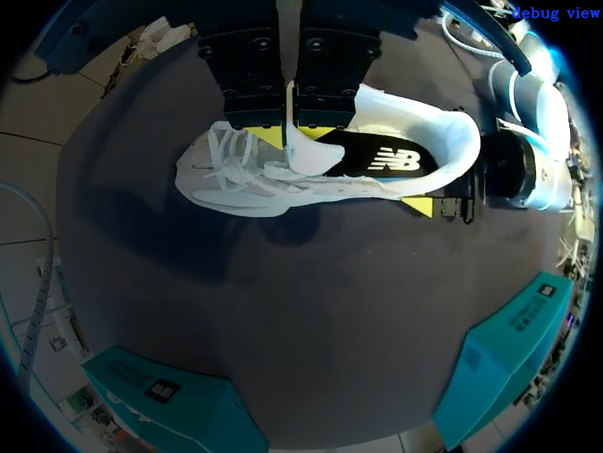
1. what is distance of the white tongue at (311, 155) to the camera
10.9 centimetres.
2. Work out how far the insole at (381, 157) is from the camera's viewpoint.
16.9 centimetres.
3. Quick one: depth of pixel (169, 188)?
24.0 centimetres.
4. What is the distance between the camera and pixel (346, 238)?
21.6 centimetres.
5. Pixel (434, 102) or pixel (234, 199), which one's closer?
Pixel (234, 199).
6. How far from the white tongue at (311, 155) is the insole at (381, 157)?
9.9 centimetres.
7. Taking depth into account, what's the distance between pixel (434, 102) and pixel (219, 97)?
31.7 centimetres.
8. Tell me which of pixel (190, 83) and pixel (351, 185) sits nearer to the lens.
Pixel (351, 185).
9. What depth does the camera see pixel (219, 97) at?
22.9 centimetres.
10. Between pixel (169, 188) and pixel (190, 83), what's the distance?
17.8 centimetres.
